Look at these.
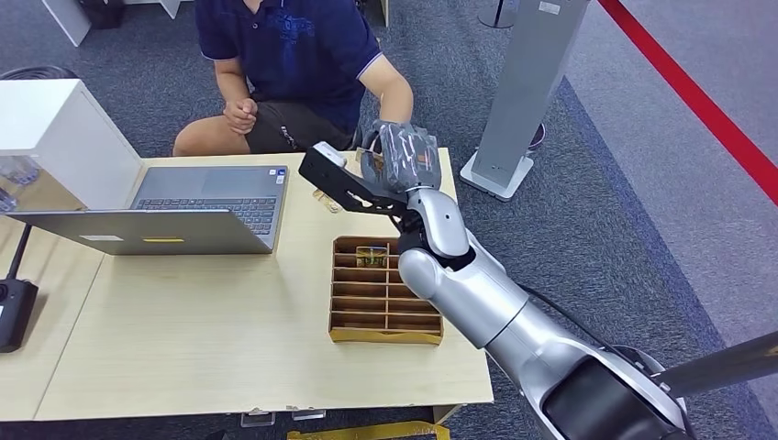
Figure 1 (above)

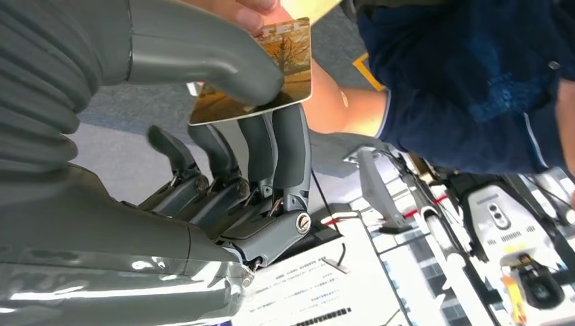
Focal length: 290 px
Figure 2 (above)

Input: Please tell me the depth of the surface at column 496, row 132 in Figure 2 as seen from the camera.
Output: Roughly 17.0 inches from the viewpoint.
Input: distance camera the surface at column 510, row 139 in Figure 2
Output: It's 16.8 inches away.
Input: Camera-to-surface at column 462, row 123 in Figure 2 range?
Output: The camera is 17.3 inches from the surface at column 462, row 123 in Figure 2.
